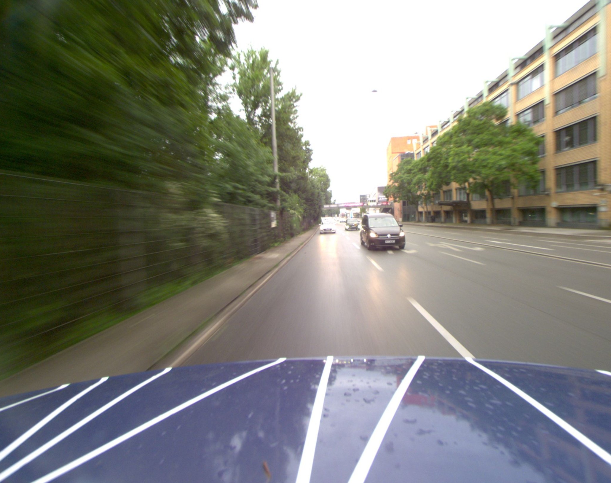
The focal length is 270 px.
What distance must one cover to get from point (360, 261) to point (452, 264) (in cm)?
324

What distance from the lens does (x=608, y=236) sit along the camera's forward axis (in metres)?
14.9

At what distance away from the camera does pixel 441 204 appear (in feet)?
183

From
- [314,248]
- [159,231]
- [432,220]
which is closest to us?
[159,231]

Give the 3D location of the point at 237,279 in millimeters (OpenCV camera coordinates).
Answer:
(-1726, 983, 7437)

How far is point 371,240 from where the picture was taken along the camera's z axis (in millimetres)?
13350

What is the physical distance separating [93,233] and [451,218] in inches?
2330

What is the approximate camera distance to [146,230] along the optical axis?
591 cm

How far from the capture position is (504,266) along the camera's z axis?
788 centimetres

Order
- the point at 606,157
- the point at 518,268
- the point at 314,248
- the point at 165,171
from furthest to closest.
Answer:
the point at 606,157, the point at 314,248, the point at 518,268, the point at 165,171

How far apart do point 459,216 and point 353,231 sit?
30.8 m

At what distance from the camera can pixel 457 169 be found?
26972 mm

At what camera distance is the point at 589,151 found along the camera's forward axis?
22151mm

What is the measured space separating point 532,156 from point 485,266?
26.3 meters

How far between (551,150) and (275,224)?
32.1 meters

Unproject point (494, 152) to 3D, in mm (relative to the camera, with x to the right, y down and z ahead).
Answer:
(19319, -9015, 25131)

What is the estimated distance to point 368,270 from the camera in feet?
27.8

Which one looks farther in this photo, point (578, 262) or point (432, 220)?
point (432, 220)

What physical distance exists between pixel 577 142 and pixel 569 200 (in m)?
5.77

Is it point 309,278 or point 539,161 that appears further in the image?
point 539,161

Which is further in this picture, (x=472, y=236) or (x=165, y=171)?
(x=472, y=236)

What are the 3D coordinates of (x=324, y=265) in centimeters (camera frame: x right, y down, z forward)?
(74, 85, 978)

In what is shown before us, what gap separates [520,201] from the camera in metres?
32.1
